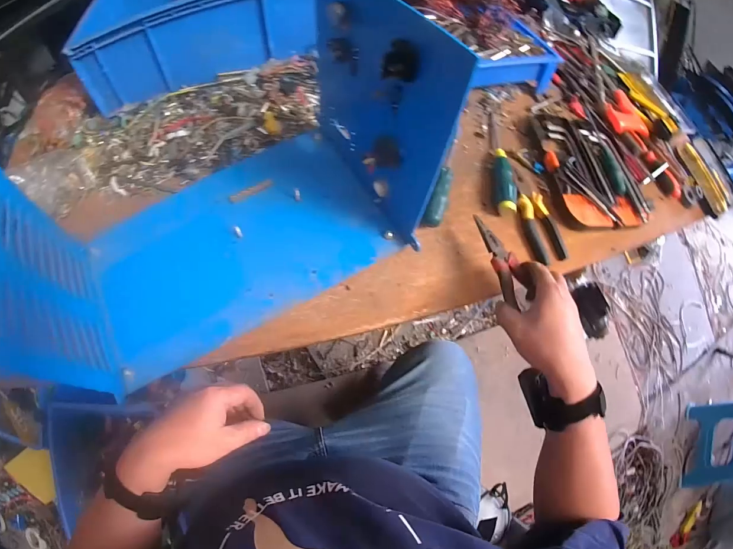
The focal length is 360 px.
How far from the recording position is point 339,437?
1.652ft

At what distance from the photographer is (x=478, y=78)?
0.512 metres

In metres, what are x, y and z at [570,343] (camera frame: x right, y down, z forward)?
(0.190, 0.065, 0.295)

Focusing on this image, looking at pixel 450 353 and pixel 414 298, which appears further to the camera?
pixel 450 353

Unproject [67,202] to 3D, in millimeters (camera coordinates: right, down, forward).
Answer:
(-462, -105, 413)

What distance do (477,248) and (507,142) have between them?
0.652 ft

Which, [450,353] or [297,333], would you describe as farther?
[450,353]

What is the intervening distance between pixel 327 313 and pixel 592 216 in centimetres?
39.9

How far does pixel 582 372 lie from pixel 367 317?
0.783 ft

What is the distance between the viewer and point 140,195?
0.440m

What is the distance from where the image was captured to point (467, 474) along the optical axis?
46.7cm

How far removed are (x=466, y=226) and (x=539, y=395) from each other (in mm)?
231

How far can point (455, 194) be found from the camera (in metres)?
0.473

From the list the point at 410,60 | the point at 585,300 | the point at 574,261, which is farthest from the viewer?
the point at 585,300

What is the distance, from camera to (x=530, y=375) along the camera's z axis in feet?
1.157

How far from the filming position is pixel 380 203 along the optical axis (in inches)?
17.08

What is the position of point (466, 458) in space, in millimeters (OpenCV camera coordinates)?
(154, 279, 485)

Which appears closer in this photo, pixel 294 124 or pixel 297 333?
pixel 297 333

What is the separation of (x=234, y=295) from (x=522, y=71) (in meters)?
0.564

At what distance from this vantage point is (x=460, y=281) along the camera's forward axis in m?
0.431

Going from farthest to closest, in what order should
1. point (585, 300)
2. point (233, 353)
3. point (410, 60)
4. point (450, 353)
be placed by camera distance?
1. point (585, 300)
2. point (450, 353)
3. point (233, 353)
4. point (410, 60)

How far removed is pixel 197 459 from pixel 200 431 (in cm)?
2.6

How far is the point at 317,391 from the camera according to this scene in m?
1.003
